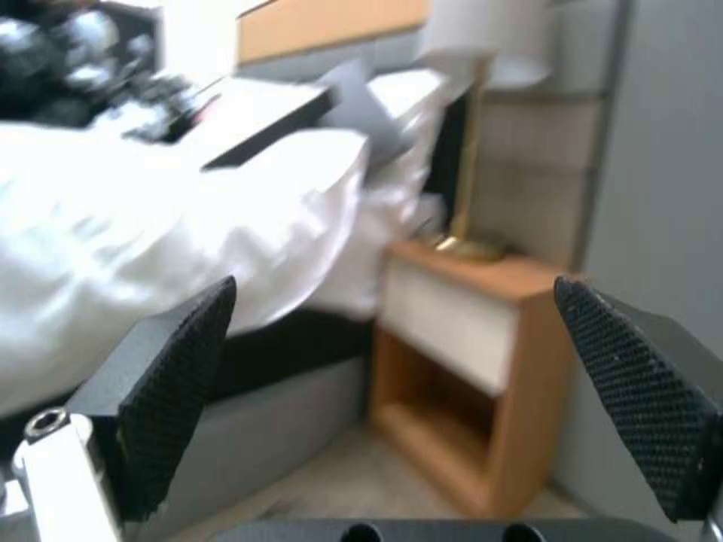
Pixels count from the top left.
<question>How far off is point (x=713, y=86) from whoever took this picture?
a. 33.9 cm
b. 67.9 cm</question>
<answer>b.</answer>
<question>Point (x=228, y=461) is how far from the camera?
a. 128.7 cm
b. 25.6 cm
c. 43.8 cm
d. 75.1 cm</question>
<answer>d.</answer>
<question>In the actual world, point (x=713, y=86) is how far from point (x=61, y=366)?
a. 116.7 cm
b. 65.7 cm
c. 36.9 cm
d. 20.8 cm</question>
<answer>a.</answer>
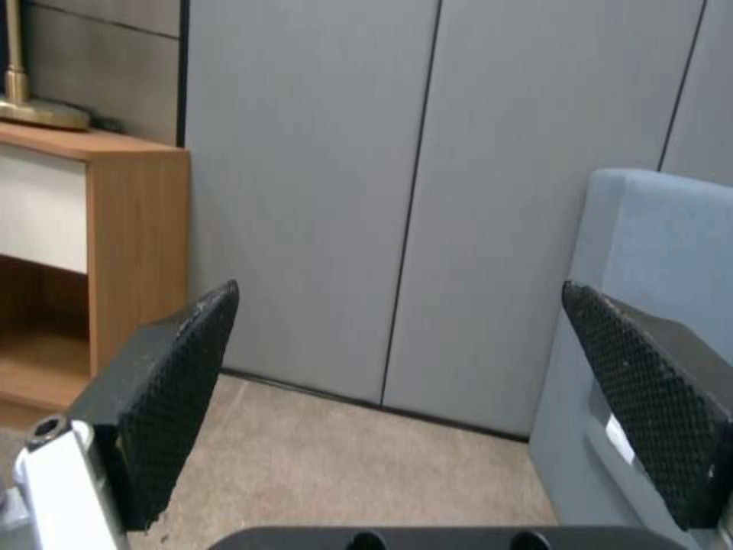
<question>How far off is point (x=252, y=139) from whoever took this picture?
a. 49.4 cm
b. 89.1 cm</question>
<answer>b.</answer>
<question>Point (x=270, y=226) is how far from the camera?
a. 167.6 cm
b. 94.1 cm</question>
<answer>b.</answer>
<question>In the actual world, point (x=270, y=226) is how far from point (x=445, y=111)?
a. 47.1 cm
b. 139.8 cm
c. 97.3 cm
d. 67.7 cm</question>
<answer>a.</answer>
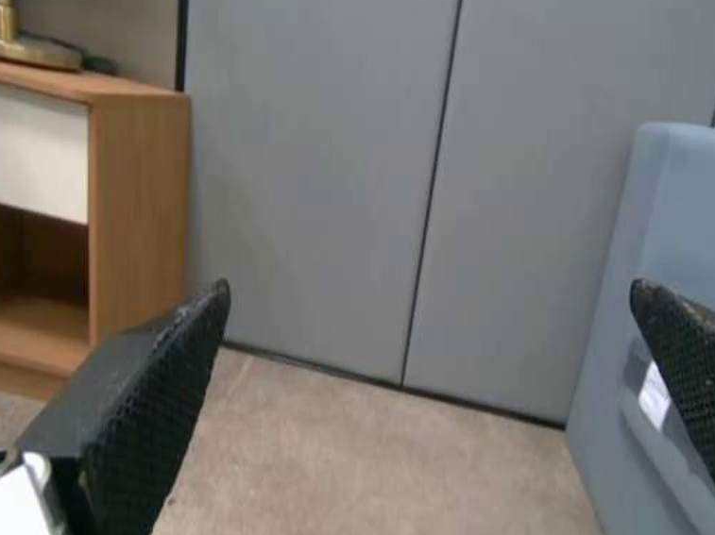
<question>How far off is point (x=473, y=306) from whoever took this picture?
a. 30.9 cm
b. 70.0 cm
c. 105.5 cm
d. 46.5 cm</question>
<answer>c.</answer>
<question>Point (x=516, y=220) is how far from the camera?
a. 54.1 cm
b. 98.6 cm
c. 179.7 cm</question>
<answer>b.</answer>
<question>In the actual world, point (x=99, y=240) is how far from point (x=516, y=220)?
a. 38.9 cm
b. 80.4 cm
c. 18.9 cm</question>
<answer>b.</answer>
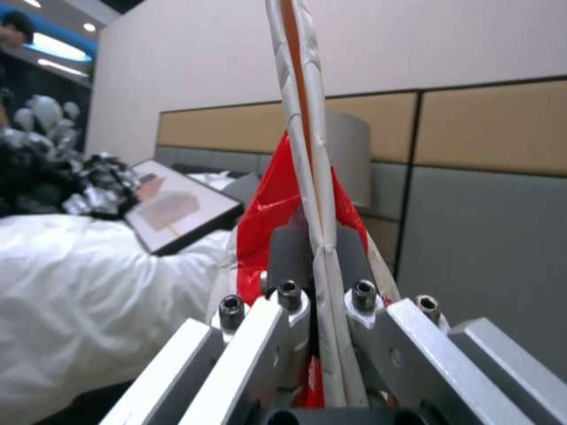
<question>How far off is point (x=112, y=365) from whoever took this picture?
a. 27.6 cm
b. 43.8 cm
c. 69.4 cm
d. 17.4 cm</question>
<answer>c.</answer>
<question>Point (x=374, y=95) is how far from the camera?
a. 119.7 cm
b. 235.8 cm</question>
<answer>a.</answer>
<question>In the actual world, point (x=482, y=223) is how far from point (x=330, y=76)?
a. 176.3 cm
b. 796.9 cm
c. 374.8 cm
d. 82.9 cm</question>
<answer>d.</answer>
